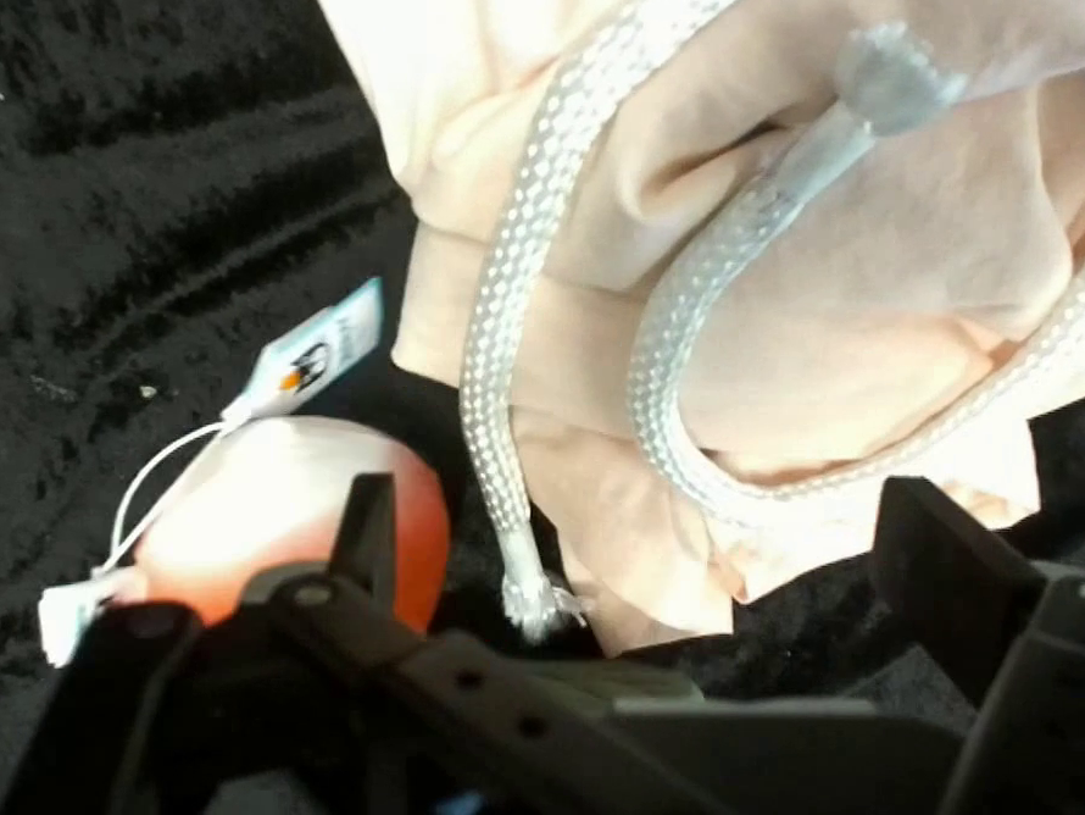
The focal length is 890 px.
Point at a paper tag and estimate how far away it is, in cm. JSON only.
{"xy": [327, 343], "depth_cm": 27.1}
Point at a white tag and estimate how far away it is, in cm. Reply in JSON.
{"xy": [72, 603], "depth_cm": 23.0}
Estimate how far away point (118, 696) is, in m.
0.094
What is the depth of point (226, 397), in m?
0.278
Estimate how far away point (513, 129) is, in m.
0.196
